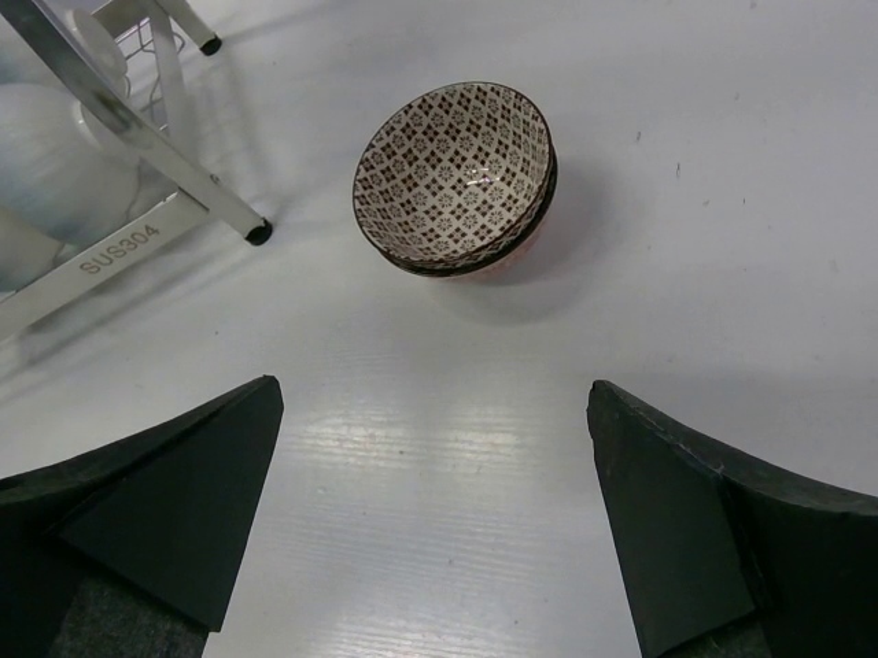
Laterally, the patterned bowl at (453, 174) lies away from the gripper tips by 0.2 inches right.
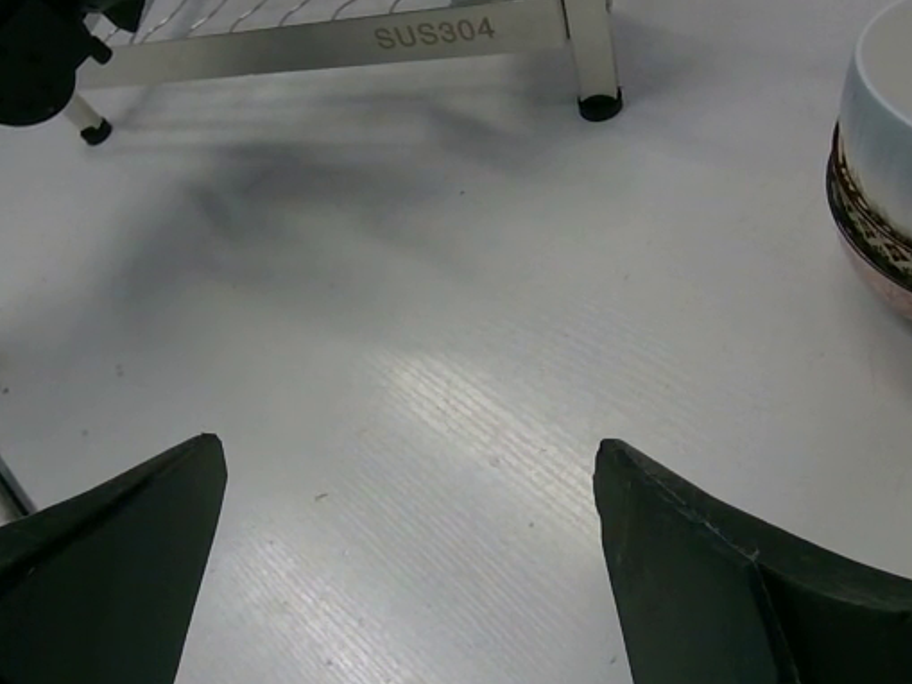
Laterally, the rack leg at (601, 90) lies away from the gripper tips by 3.7 inches right.
